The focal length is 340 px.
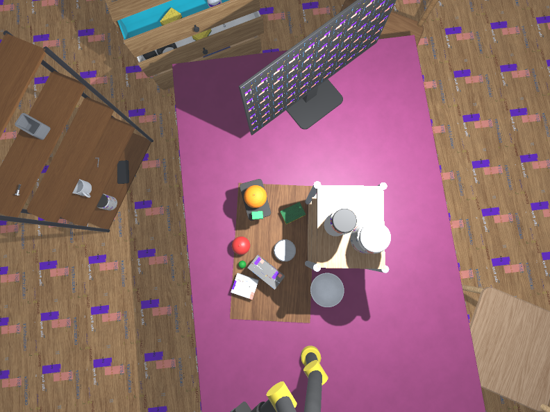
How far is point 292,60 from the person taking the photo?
0.976 metres

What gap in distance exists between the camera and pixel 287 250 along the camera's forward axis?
1307 millimetres

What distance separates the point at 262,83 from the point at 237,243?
1.934 feet

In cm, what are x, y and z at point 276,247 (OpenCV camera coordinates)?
(0.4, 16.1, 130.8)

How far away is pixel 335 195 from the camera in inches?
40.01

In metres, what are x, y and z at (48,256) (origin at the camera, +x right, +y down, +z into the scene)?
(-1.389, 0.315, 2.101)

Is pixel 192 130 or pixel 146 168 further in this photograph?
pixel 146 168

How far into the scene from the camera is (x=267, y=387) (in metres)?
1.278

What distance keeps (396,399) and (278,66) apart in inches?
48.45

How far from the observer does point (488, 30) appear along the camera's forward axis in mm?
2255

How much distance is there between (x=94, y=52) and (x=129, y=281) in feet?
5.028

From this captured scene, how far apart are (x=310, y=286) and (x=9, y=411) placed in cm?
202.4

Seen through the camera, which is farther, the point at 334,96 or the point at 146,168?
the point at 146,168

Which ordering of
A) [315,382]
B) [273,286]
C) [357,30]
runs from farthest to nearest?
[273,286] → [357,30] → [315,382]

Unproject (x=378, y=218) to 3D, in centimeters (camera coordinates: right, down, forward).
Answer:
(30.5, 3.8, 100.5)

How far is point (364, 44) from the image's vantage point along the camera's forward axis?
1253 mm

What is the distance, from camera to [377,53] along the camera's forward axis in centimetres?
144.7

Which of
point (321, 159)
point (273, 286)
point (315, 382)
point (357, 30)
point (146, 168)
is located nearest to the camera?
point (315, 382)

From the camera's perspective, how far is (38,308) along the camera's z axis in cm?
206.1

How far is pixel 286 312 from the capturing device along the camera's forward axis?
1.310 meters

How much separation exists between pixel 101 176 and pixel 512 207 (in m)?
2.435

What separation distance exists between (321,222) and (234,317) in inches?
22.28
